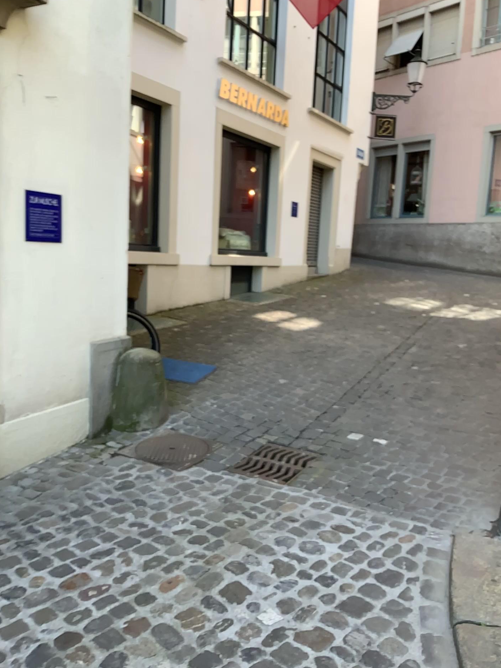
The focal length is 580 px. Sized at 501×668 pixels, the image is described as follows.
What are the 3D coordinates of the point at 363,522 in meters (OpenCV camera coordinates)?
(0.54, 0.91, 2.76)

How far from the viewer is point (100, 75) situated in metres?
3.58

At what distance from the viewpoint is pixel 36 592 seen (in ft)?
7.25

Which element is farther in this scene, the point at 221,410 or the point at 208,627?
the point at 221,410

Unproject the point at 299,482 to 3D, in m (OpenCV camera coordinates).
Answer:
(0.28, 0.84, 3.27)

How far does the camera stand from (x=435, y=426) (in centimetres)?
401

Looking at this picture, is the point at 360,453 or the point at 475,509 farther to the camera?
the point at 360,453

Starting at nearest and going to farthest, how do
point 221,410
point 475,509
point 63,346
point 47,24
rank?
point 475,509
point 47,24
point 63,346
point 221,410

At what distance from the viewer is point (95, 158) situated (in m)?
3.62

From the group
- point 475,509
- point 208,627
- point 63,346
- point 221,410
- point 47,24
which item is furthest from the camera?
point 221,410

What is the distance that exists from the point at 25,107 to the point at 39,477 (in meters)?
2.02

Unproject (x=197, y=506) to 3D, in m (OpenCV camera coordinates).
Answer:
(-0.27, 0.88, 2.93)

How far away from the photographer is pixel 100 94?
3.60 meters

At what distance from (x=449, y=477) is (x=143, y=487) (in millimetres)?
1702

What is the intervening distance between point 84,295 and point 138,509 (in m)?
1.46

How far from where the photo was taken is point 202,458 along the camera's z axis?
3.60m

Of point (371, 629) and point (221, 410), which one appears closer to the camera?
point (371, 629)

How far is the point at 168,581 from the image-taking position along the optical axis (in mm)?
2280

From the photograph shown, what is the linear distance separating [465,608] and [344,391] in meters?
2.79

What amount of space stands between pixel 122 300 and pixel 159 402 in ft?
2.75

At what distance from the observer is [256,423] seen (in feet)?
13.6

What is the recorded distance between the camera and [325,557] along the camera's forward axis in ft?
8.07

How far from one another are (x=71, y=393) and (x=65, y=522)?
3.55ft
